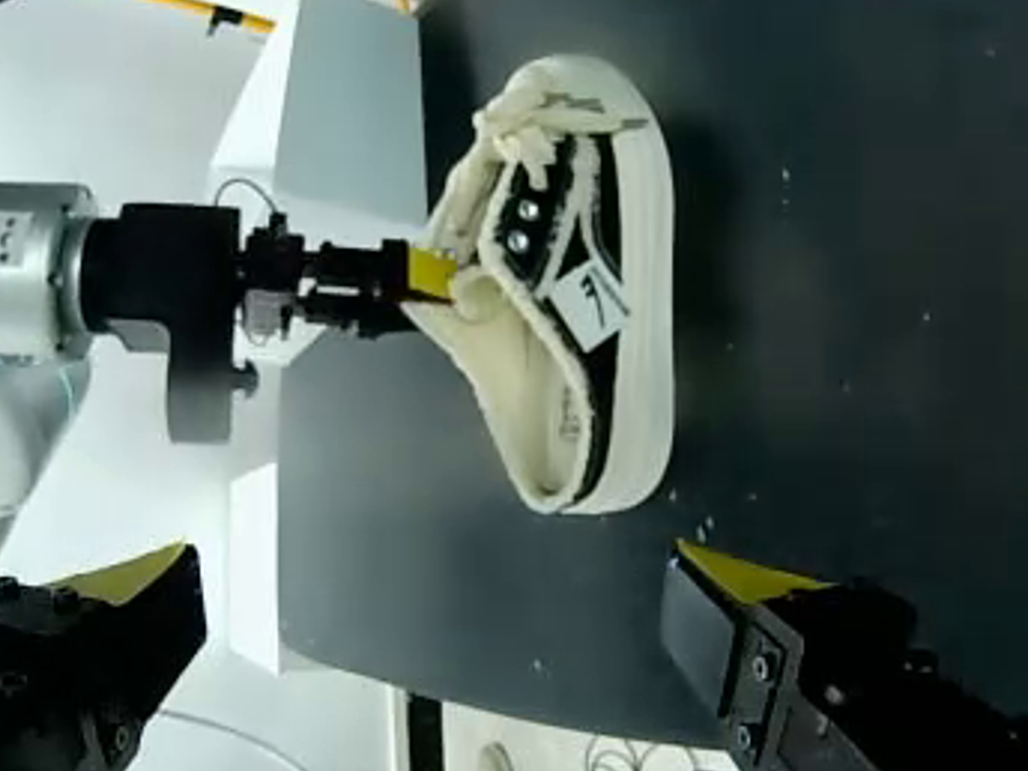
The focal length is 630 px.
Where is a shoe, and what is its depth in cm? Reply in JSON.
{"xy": [557, 207], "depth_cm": 28.2}
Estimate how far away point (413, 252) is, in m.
0.309
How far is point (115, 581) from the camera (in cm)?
8.6
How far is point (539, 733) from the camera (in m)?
1.288
